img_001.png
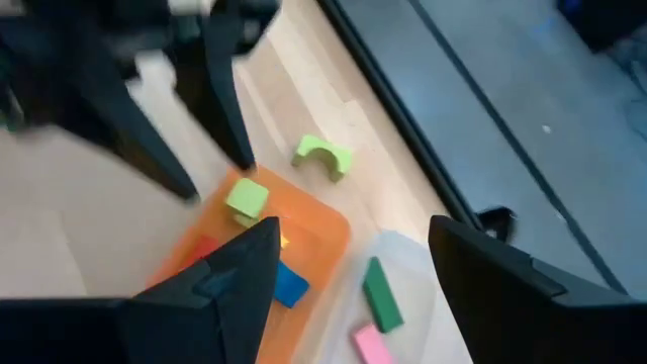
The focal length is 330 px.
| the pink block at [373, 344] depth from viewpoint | 32.9 centimetres |
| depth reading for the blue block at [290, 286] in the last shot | 33.1 centimetres |
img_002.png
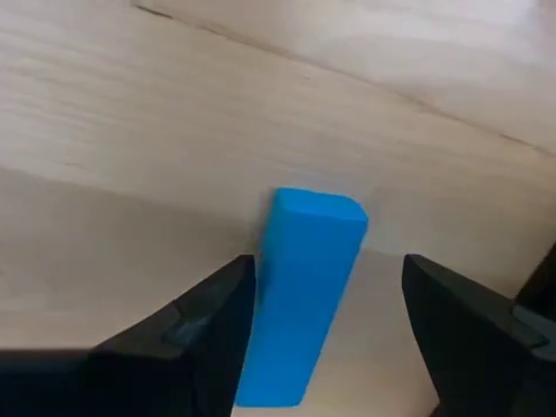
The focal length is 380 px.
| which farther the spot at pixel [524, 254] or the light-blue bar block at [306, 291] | the spot at pixel [524, 254] |
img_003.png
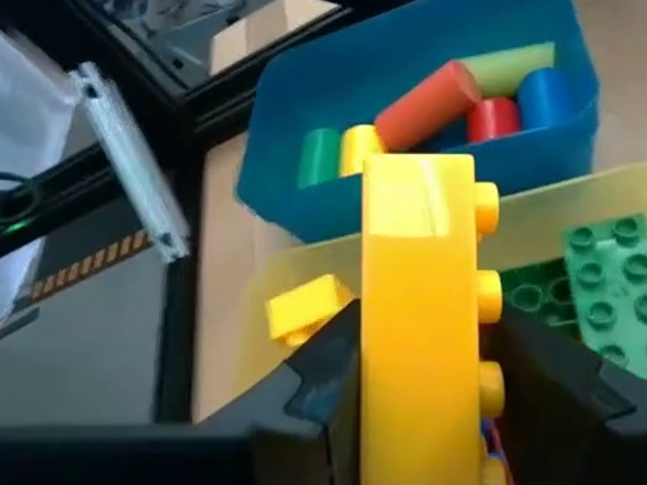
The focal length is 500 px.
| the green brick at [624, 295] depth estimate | 16.6 centimetres |
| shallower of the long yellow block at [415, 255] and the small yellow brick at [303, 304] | the long yellow block |
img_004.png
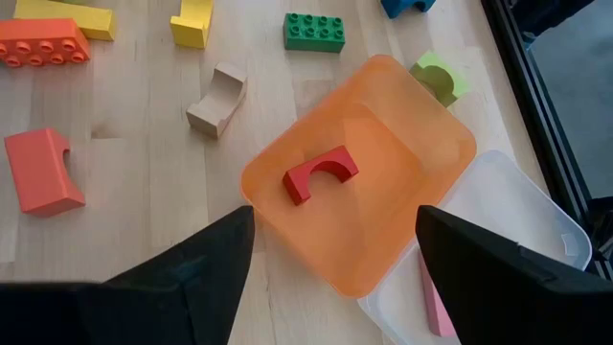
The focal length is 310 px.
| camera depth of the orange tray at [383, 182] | 32.1 centimetres |
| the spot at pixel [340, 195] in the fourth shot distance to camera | 30.6 centimetres |
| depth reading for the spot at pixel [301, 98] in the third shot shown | 32.0 centimetres |
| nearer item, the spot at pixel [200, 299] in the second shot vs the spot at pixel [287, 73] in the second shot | the spot at pixel [200, 299] in the second shot |
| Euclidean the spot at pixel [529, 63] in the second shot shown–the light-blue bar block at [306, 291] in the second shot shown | 9.1 centimetres |
